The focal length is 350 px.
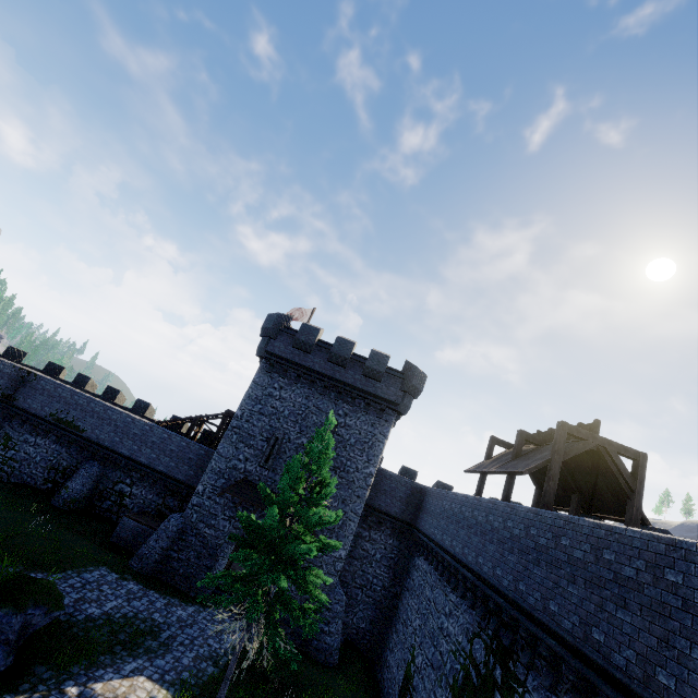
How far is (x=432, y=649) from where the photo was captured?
48.3 feet

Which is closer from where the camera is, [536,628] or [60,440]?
[536,628]

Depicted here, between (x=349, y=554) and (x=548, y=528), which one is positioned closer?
(x=548, y=528)

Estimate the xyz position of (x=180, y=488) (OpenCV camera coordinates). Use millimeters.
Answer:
(-11686, 9643, 24203)

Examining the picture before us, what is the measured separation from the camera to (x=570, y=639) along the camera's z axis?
742cm

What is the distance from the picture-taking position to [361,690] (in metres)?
17.4

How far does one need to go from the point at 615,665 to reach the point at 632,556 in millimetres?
1890

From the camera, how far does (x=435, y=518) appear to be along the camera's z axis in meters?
19.2

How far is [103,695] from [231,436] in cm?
1256

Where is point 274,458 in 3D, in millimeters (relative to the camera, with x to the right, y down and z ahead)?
(-4689, 6880, 21906)

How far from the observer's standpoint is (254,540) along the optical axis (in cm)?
1351

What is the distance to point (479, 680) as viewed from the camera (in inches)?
427

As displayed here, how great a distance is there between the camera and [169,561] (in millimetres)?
19672

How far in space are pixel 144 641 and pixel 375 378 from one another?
54.7ft

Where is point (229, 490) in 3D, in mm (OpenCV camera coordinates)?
(-7111, 8410, 20781)

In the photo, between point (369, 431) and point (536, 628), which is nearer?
point (536, 628)

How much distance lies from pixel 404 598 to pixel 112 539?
1799 centimetres

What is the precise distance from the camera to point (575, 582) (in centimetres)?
797

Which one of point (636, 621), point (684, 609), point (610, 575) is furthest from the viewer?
point (610, 575)

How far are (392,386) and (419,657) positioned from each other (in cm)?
1360

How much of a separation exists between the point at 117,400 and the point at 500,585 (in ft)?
104

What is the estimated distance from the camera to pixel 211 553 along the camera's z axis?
2008 centimetres

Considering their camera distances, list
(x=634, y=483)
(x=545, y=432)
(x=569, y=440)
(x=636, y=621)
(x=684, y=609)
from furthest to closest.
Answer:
(x=545, y=432), (x=569, y=440), (x=634, y=483), (x=636, y=621), (x=684, y=609)
